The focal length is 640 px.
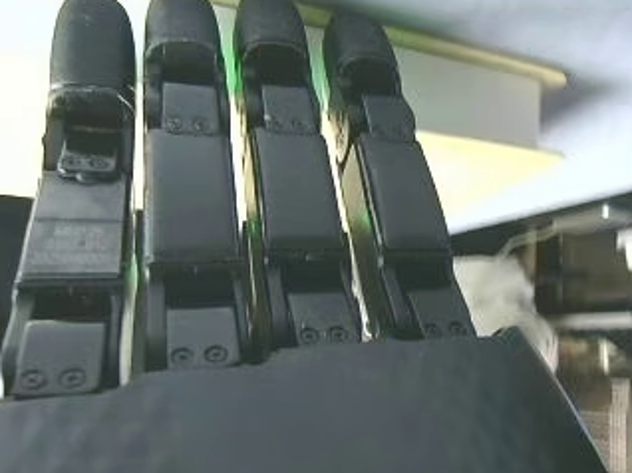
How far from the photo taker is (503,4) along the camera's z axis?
0.180 m

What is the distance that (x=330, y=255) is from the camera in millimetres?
96

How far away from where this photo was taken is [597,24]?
184 millimetres

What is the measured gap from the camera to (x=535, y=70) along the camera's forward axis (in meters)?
0.214

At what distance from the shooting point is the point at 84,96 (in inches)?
4.17
